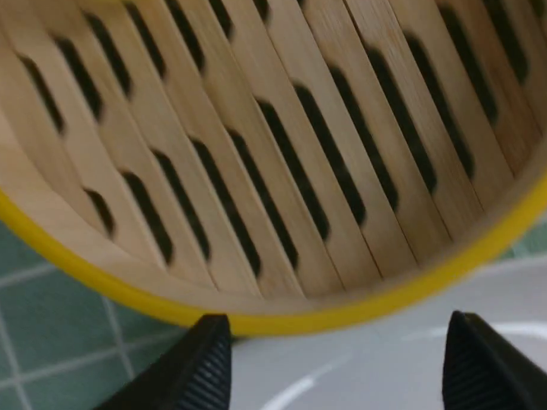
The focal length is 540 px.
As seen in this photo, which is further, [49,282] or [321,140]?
[49,282]

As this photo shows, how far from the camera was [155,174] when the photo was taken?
0.644ft

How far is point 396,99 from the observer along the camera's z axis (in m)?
0.192

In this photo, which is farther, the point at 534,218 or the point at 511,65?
the point at 511,65

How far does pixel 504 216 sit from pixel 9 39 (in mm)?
178

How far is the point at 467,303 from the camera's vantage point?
0.200m

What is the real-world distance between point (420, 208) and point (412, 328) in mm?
49

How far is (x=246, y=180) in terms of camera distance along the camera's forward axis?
0.643 ft

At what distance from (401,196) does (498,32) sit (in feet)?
0.222

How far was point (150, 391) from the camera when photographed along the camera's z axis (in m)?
0.085

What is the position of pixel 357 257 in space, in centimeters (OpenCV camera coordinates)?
(3.0, 1.9, 19.1)

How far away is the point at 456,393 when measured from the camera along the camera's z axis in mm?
106

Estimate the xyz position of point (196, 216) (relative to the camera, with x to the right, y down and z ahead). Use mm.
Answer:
(-28, 4, 200)

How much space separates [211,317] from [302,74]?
106mm

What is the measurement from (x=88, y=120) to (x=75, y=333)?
0.306 feet

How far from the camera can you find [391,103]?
193 millimetres

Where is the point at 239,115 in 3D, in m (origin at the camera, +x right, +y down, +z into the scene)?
(-0.012, -0.032, 0.194)

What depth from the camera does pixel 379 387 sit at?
0.209m

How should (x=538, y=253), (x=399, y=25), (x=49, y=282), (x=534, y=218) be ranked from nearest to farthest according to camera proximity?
(x=534, y=218) < (x=399, y=25) < (x=538, y=253) < (x=49, y=282)

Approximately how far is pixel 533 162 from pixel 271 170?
90 mm

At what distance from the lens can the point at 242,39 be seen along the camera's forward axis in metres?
0.193

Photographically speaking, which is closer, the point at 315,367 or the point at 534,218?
the point at 534,218

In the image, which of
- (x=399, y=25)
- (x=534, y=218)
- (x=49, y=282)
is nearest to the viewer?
(x=534, y=218)
